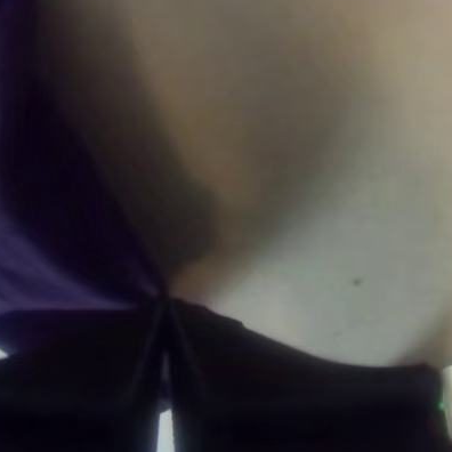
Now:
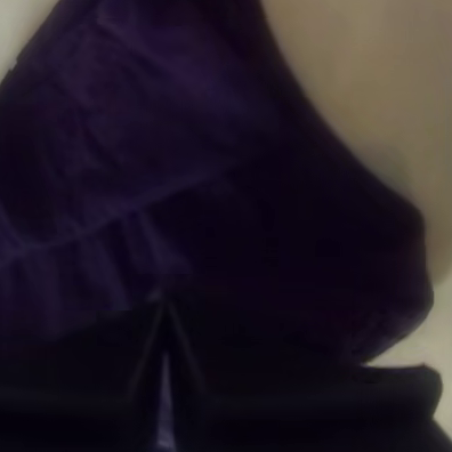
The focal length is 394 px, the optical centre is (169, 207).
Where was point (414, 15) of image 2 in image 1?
out of view
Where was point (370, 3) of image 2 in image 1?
out of view
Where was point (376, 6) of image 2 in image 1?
out of view
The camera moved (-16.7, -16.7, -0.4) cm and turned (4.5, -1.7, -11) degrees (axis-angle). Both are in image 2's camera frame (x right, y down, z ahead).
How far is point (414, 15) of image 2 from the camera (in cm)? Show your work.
Same point in image 1: out of view, so can't triangulate
Depth ≈ 14.6 cm
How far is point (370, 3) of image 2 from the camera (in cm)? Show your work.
Same point in image 1: out of view, so can't triangulate
Depth ≈ 15.4 cm
